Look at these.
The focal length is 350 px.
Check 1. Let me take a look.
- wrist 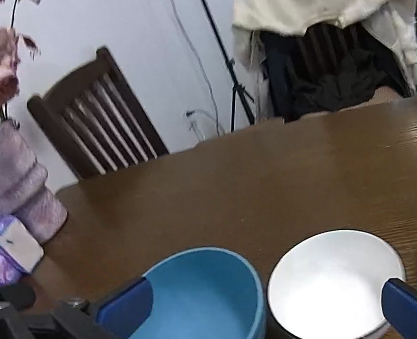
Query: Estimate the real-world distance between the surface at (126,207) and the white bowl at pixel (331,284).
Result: Around 17.0 inches.
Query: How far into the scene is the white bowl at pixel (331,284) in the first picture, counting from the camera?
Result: Around 11.9 inches.
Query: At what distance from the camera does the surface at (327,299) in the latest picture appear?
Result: Looks like 11.7 inches.
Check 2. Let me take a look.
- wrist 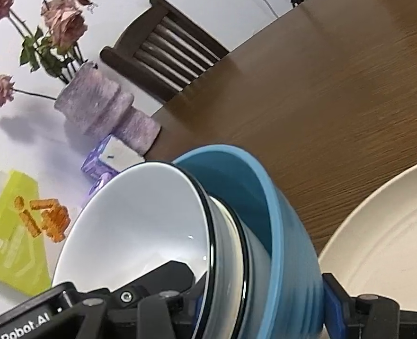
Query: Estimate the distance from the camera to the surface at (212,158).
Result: It's about 6.1 inches away.
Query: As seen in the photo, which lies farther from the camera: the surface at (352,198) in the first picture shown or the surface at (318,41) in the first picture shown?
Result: Probably the surface at (318,41) in the first picture shown.
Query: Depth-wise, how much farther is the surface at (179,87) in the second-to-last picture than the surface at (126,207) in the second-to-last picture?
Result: Around 41.7 inches deeper.
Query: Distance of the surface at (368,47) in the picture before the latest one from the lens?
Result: Around 45.8 inches.
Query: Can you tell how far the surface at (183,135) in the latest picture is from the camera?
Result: 26.7 inches.
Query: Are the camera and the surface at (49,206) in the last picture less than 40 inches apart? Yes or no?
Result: Yes
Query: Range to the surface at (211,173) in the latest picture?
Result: Depth: 6.4 inches.
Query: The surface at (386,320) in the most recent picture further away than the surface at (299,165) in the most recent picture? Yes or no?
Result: No
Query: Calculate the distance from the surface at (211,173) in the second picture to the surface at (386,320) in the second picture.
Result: Roughly 4.1 inches.
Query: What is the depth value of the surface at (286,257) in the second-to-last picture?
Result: It's roughly 12.0 inches from the lens.
